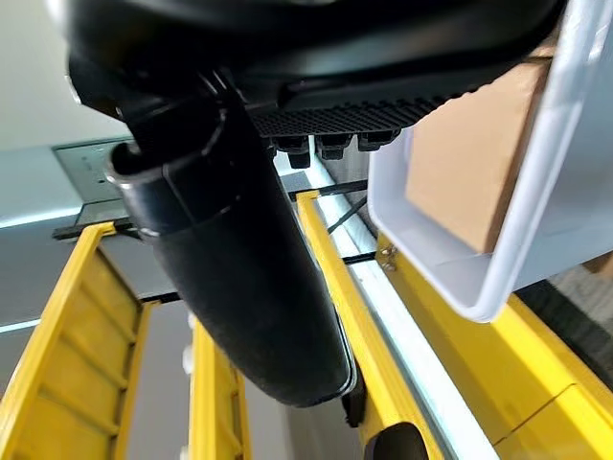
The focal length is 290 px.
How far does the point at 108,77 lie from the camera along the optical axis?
1.83 inches

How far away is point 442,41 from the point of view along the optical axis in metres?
0.046

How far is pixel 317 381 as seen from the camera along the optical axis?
0.305 ft

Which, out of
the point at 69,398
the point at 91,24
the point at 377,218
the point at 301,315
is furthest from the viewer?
the point at 377,218

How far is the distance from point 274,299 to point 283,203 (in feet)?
0.080

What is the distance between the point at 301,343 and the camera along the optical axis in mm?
83

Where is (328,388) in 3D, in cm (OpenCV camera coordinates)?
(0.8, 5.1, 9.7)

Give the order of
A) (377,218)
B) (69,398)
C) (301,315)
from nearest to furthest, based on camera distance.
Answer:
1. (301,315)
2. (69,398)
3. (377,218)

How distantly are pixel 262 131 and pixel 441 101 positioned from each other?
4.3cm

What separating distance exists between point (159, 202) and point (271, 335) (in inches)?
1.75

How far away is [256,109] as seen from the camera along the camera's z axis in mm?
62

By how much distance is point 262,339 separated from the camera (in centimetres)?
7.8

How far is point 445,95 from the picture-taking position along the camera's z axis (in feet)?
0.201

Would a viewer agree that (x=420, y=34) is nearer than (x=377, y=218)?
Yes

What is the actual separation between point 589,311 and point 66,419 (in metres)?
1.163

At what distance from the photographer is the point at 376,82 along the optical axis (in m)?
0.054

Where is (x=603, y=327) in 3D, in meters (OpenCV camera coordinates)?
(0.734, 0.219, 0.692)

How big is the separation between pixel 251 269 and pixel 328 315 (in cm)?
3.3

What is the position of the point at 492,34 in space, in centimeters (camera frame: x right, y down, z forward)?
(3.0, -3.2, 4.6)

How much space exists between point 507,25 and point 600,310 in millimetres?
973

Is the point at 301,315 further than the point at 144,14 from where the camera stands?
Yes

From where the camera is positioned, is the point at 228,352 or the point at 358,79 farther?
the point at 228,352

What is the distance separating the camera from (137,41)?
0.043 metres
